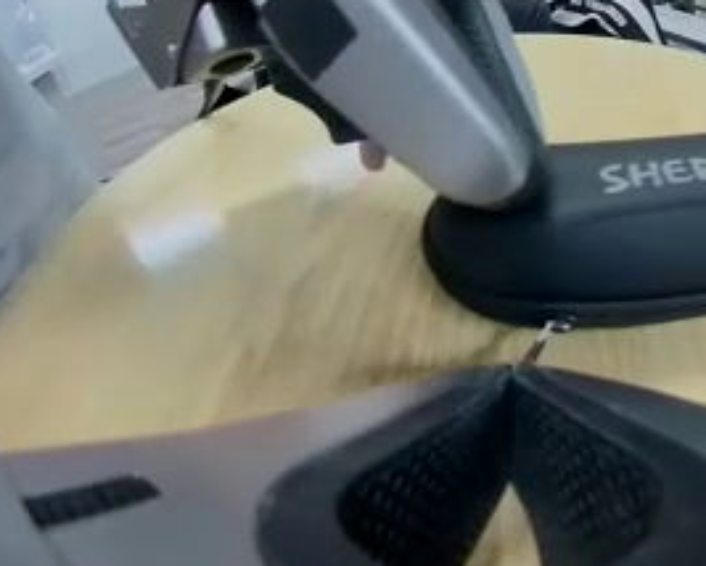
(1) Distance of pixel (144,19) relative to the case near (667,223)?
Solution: ~20.4 cm.
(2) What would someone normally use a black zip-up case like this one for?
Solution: Storing and protecting things.
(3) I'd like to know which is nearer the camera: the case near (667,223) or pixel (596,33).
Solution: The case near (667,223).
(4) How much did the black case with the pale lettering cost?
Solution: The photo doesn't show its price, so I can't tell.
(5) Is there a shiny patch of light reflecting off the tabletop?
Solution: Yes, on the left side.
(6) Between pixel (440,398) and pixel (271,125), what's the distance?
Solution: ~26.8 cm.
